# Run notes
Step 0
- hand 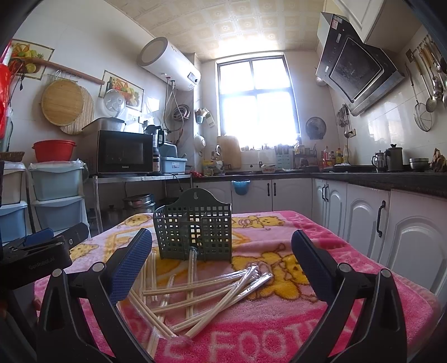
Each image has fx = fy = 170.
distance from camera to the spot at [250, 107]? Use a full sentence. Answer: The spot at [250, 107] lies at roughly 2.33 meters from the camera.
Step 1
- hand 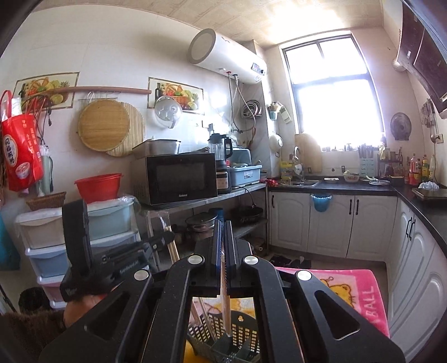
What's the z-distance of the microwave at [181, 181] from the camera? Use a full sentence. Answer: The distance from the camera to the microwave at [181, 181] is 0.92 meters.
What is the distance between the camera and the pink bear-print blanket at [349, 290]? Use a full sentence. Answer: The distance from the camera to the pink bear-print blanket at [349, 290] is 0.36 meters.
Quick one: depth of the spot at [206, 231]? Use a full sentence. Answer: The distance between the lens and the spot at [206, 231] is 1.11 meters.
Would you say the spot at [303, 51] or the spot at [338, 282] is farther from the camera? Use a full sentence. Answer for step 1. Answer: Seen from the camera, of the spot at [303, 51] and the spot at [338, 282] the further one is the spot at [303, 51].
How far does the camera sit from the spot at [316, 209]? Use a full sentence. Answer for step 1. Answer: The distance from the camera to the spot at [316, 209] is 1.28 meters.
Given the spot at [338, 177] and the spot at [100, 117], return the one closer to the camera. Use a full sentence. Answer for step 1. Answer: Between the spot at [338, 177] and the spot at [100, 117], the one more in the foreground is the spot at [100, 117].
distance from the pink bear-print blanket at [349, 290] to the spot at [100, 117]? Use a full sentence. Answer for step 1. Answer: As the crow flies, the pink bear-print blanket at [349, 290] to the spot at [100, 117] is 1.54 meters.
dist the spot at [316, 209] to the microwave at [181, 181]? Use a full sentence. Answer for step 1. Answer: Taking depth into account, the spot at [316, 209] and the microwave at [181, 181] are 1.11 meters apart.
